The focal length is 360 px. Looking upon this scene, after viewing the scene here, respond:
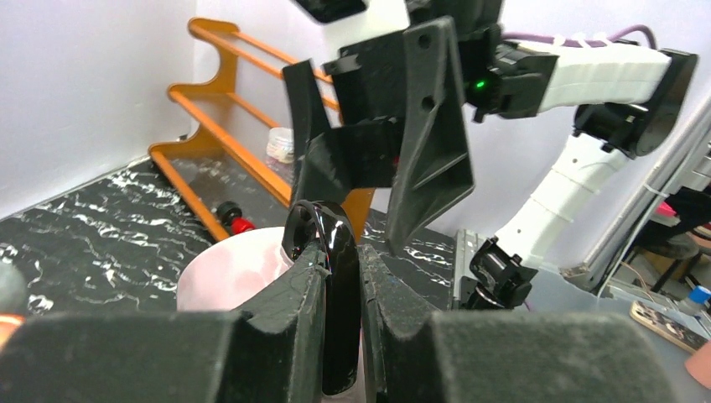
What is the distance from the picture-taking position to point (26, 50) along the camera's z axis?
1.726ft

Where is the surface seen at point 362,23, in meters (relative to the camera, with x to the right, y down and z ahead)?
(0.009, -0.119, 0.236)

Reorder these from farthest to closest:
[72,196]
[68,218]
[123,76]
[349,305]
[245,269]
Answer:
[123,76], [72,196], [68,218], [245,269], [349,305]

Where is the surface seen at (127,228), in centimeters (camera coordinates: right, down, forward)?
(-37.1, 4.0, 60.2)

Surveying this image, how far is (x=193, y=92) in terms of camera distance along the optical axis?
2.588 feet

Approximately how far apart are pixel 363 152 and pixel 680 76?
38.8 cm

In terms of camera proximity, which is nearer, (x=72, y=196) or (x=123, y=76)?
(x=72, y=196)

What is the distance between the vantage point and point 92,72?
2.071 feet

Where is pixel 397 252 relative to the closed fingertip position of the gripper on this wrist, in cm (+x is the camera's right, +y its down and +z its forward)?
(2.7, 0.6, 3.6)

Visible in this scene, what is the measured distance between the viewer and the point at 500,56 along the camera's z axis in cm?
29.9

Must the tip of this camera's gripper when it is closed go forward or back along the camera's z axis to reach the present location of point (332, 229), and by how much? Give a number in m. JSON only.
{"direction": "back", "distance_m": 0.023}

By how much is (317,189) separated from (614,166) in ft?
1.433

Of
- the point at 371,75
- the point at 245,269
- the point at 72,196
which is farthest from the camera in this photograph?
the point at 72,196

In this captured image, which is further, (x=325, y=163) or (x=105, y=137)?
(x=105, y=137)

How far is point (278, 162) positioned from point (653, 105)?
1.579 ft

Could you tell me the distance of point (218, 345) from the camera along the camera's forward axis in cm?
3.3

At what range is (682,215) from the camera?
1439 mm

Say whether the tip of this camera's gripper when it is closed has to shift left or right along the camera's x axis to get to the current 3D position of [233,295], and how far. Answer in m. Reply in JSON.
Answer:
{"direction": "left", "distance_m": 0.045}

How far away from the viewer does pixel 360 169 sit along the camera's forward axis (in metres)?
0.265

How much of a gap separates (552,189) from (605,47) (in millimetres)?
196

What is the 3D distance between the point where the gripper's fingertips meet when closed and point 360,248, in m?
0.022

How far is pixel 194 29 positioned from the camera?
0.708 metres

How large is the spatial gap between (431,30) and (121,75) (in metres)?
0.710

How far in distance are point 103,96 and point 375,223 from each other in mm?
587

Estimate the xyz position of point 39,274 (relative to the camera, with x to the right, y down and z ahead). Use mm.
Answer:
(-418, 94, 484)

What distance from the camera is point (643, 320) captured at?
0.730m

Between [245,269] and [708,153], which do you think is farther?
[708,153]
